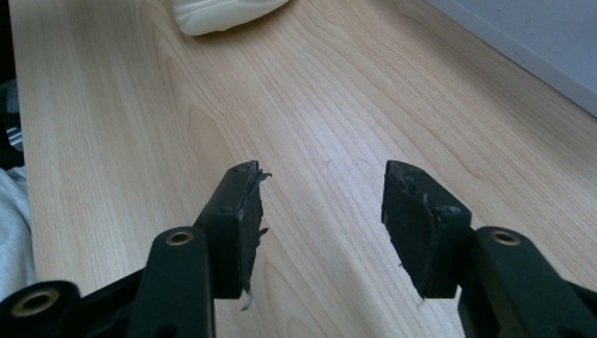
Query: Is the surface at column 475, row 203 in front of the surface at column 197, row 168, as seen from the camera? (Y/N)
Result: Y
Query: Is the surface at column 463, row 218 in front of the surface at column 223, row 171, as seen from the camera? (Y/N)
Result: Y
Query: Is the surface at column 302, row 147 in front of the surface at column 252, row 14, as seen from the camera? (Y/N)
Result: Y
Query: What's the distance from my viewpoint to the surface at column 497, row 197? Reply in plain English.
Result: From the look of it, the surface at column 497, row 197 is 0.168 m from the camera.
